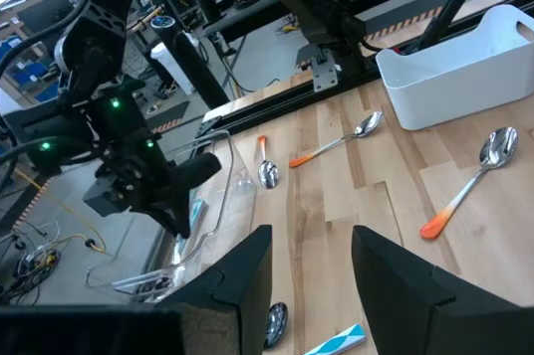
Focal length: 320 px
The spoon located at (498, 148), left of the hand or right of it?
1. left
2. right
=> 2
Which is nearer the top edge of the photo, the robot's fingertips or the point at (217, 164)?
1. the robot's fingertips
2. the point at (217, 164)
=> 2
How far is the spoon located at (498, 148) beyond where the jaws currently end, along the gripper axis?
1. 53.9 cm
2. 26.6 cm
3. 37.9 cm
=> 2
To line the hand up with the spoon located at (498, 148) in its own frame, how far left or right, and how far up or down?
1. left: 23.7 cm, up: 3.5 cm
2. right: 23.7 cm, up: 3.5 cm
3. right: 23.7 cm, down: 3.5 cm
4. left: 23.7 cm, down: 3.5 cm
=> 3
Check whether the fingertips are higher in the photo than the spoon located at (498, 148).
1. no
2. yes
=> 1
